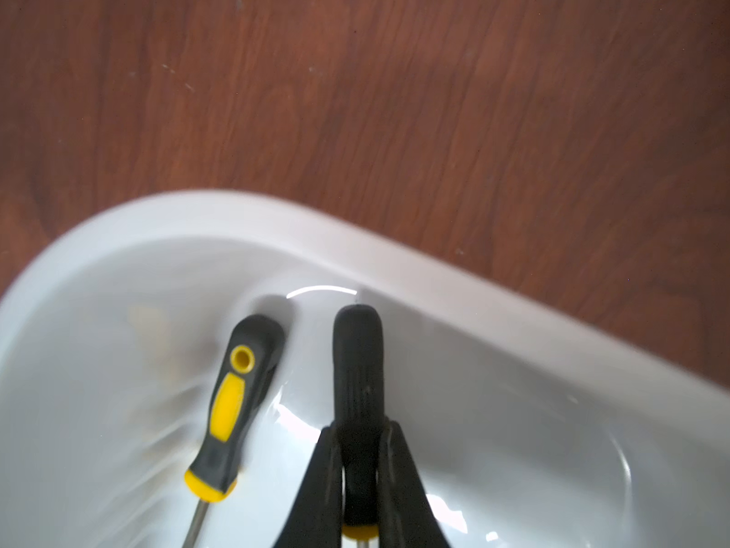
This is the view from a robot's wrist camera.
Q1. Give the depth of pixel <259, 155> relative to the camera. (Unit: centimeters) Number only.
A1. 10.3

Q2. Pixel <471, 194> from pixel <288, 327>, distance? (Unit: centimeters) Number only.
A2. 7.2

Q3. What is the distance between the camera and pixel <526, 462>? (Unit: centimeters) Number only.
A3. 9.6

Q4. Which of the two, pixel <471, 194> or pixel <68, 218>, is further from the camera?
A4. pixel <68, 218>

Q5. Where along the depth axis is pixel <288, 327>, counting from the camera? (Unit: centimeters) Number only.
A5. 10.5

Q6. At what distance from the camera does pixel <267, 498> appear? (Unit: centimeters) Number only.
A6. 11.2

